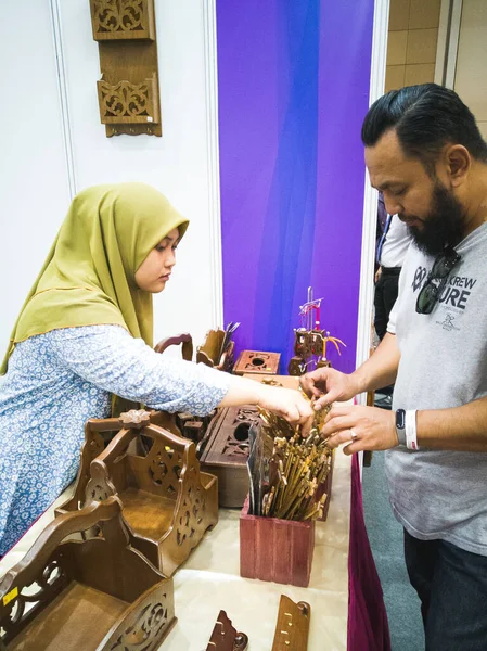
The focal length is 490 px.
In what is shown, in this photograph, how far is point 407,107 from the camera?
3.07 feet

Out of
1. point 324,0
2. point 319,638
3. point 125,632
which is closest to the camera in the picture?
point 125,632

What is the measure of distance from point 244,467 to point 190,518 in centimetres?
20

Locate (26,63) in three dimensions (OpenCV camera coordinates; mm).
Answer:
(-996, -1203, 2238)

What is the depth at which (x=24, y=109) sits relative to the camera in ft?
7.55

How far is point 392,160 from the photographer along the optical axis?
961mm

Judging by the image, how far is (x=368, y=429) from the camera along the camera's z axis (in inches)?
39.5

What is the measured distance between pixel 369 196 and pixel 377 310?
1.31 m

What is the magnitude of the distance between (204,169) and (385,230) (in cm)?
114

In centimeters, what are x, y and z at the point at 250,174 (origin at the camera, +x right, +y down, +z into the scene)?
(3, -68, 218)

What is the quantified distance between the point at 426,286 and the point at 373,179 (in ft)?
0.82

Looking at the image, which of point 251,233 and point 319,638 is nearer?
point 319,638

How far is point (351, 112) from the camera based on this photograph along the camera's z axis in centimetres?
203

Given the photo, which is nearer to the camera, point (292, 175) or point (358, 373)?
point (358, 373)

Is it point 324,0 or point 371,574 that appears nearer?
point 371,574

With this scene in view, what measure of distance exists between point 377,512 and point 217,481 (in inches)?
63.2

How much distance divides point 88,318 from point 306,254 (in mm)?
1302

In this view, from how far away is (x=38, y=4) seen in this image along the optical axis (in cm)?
215

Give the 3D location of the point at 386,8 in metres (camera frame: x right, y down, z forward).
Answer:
(0.56, -1.23, 1.90)

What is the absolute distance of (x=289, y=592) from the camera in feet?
3.20

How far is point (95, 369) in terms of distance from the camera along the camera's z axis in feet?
3.73

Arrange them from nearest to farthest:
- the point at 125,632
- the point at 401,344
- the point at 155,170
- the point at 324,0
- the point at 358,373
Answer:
the point at 125,632, the point at 401,344, the point at 358,373, the point at 324,0, the point at 155,170

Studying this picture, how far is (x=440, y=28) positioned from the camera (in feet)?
12.7
